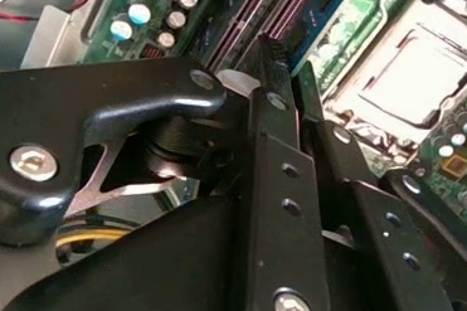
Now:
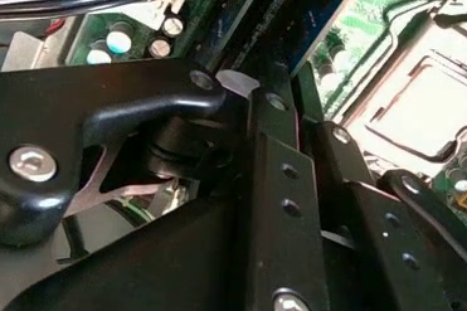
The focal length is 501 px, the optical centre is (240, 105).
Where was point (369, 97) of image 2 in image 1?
[361, 67]
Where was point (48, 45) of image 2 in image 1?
[74, 19]
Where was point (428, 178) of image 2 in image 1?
[415, 144]
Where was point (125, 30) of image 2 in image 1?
[145, 3]
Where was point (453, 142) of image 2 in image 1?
[437, 111]
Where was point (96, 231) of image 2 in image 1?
hidden
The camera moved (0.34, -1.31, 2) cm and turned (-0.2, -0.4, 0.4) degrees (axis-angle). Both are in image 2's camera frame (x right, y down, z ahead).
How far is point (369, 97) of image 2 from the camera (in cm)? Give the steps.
Match in image 1: (361, 67)
Lens distortion: small
With the camera's turn undone = (361, 67) rotated by (0.2, 0.4, -0.4) degrees = (364, 64)
Disparity in y = 64 − 97 = -33 px
Pixels from centre = 64 − 105 = -41 px
Depth = (focal length × move down − pixels from centre × move ahead) ÷ disparity = (501 × (-1.31) − (-41) × 2) ÷ (-33) = (-656.31 − (-82)) ÷ (-33) = -574.31 ÷ (-33) = 17.4 cm
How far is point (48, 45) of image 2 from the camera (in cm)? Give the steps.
Match in image 1: (74, 19)
Lens distortion: small
With the camera's turn undone = (74, 19) rotated by (0.2, 0.4, -0.4) degrees = (77, 19)
Disparity in x = 77 − 48 = 29 px
Pixels from centre = 77 − 240 = -163 px
Depth = (focal length × move right − pixels from centre × move ahead) ÷ disparity = (501 × 0.34 − (-163) × 2) ÷ 29 = (170.34 − (-326)) ÷ 29 = 496.34 ÷ 29 = 17.1 cm
